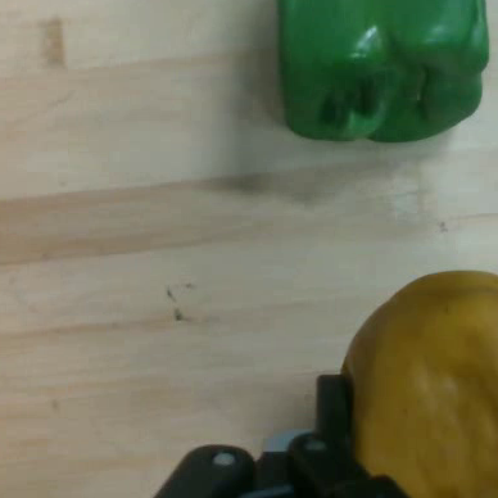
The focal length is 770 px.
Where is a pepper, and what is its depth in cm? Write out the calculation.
Location: (384, 46)
Endpoints: (280, 54), (488, 54)
Size in the image = 488 - 280 = 208 px
Actual size: about 5.8 cm
Distance from the camera = focal length * actual size / size in the image = 770 * 5.8 / 208 = 21.5 cm
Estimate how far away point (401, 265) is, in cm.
25.7
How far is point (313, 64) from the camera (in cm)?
21.3
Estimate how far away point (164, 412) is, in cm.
25.0
